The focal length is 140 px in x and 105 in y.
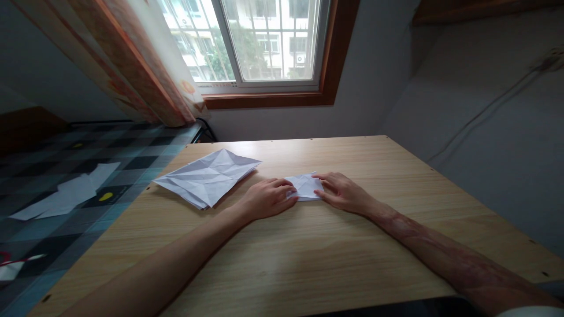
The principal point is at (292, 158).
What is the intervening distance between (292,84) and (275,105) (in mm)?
228

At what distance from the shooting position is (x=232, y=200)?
1.237 feet

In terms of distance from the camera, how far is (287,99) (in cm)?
107.0

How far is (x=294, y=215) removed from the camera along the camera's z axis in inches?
13.33

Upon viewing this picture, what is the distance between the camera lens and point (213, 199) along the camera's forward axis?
355 mm

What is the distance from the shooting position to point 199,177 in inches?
16.85

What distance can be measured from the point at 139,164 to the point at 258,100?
0.856 m

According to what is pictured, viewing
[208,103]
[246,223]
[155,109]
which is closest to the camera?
[246,223]

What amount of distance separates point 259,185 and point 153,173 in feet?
1.957

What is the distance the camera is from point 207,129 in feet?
3.621

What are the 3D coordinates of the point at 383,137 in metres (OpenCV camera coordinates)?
(0.426, -0.132, 0.659)

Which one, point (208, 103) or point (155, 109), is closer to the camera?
point (155, 109)

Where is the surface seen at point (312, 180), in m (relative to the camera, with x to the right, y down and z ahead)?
(0.059, 0.084, 0.413)

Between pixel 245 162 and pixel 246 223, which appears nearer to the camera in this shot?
pixel 246 223

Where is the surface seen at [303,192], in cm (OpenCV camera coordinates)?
(3.2, 12.3, 39.1)

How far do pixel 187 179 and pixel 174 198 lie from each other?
0.238 feet

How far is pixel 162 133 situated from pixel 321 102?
1.130 m

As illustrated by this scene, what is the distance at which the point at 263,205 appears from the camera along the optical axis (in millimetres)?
309

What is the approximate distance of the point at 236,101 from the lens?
1.015 meters

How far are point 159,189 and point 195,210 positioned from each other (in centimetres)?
15.6

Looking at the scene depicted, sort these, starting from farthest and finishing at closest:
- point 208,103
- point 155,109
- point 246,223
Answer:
point 208,103, point 155,109, point 246,223

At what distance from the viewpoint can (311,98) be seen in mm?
1076

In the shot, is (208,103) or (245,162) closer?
(245,162)
